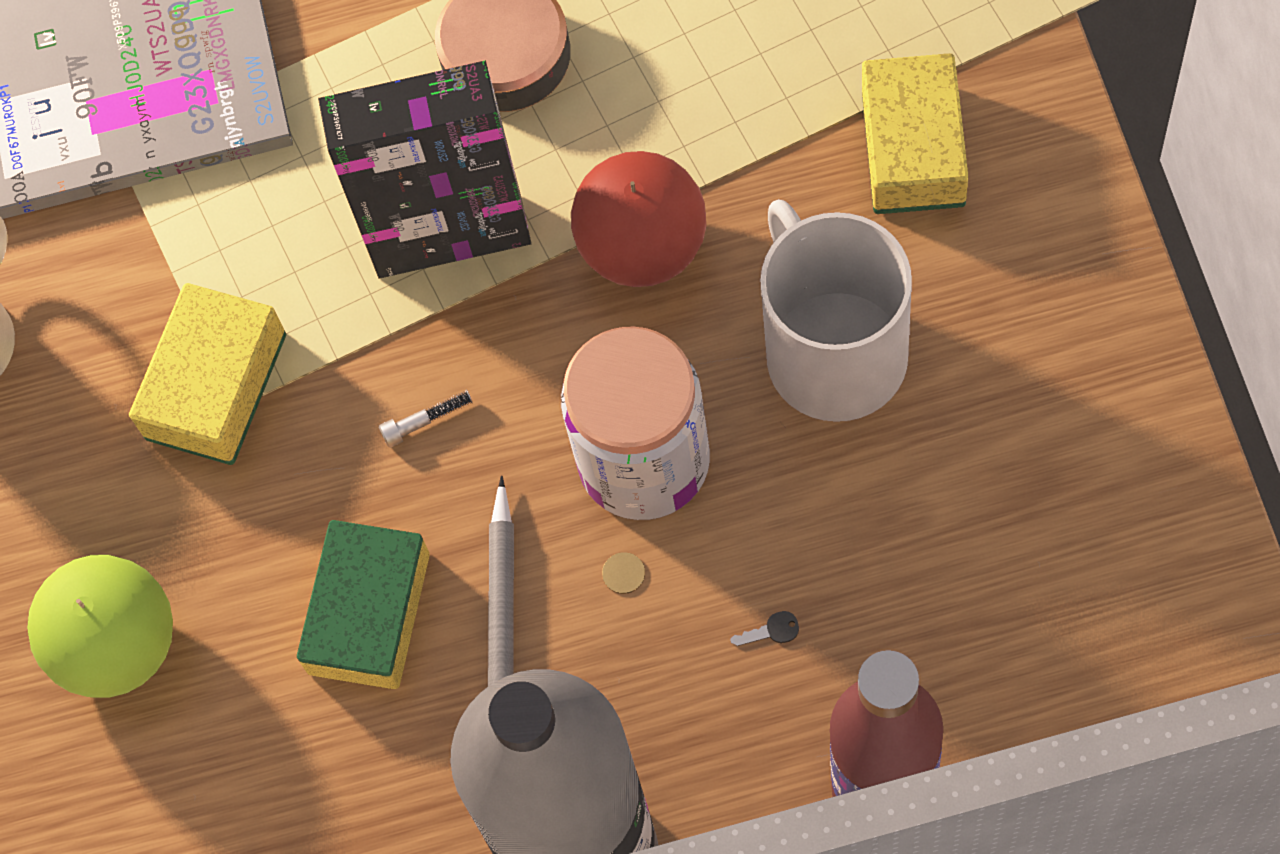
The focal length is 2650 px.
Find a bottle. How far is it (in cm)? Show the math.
Pixel: (883, 726)
Opposite edges: (830, 731), (935, 702)
Span in the image = sqrt((935 - 830)**2 + (731 - 702)**2) = 109 px
Physical span ~ 5.7 cm
Distance from the camera = focal length * physical span / span in the image = 2650 * 5.7 / 109 = 138.6 cm
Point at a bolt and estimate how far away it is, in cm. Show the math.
Pixel: (420, 419)
Opposite edges: (383, 437), (468, 395)
Span in the image = sqrt((468 - 383)**2 + (437 - 395)**2) = 95 px
Physical span ~ 5.8 cm
Distance from the camera = focal length * physical span / span in the image = 2650 * 5.8 / 95 = 161.8 cm
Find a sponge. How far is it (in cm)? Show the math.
Pixel: (208, 373)
Opposite edges: (177, 449), (238, 297)
Span in the image = sqrt((238 - 177)**2 + (449 - 297)**2) = 164 px
Physical span ~ 10.0 cm
Distance from the camera = focal length * physical span / span in the image = 2650 * 10.0 / 164 = 161.6 cm
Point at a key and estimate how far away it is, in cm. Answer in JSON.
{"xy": [771, 630], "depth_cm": 156.9}
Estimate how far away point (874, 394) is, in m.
1.59
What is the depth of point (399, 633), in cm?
155.5
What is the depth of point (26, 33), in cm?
174.4
